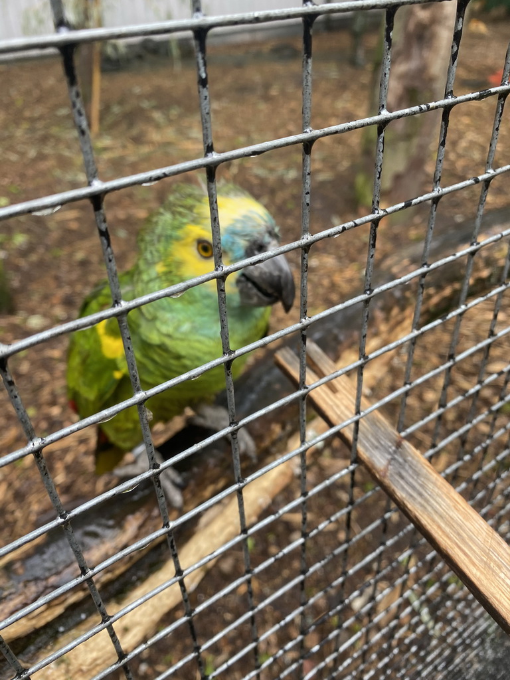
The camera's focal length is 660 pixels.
Is the green parrot seen at (176, 317) small enough across to fit a 200 mm opening?
Answer:
Yep
Give the depth of the green parrot seen at (176, 317) relative to the camera. A rough figure will do.
Answer:
453 mm
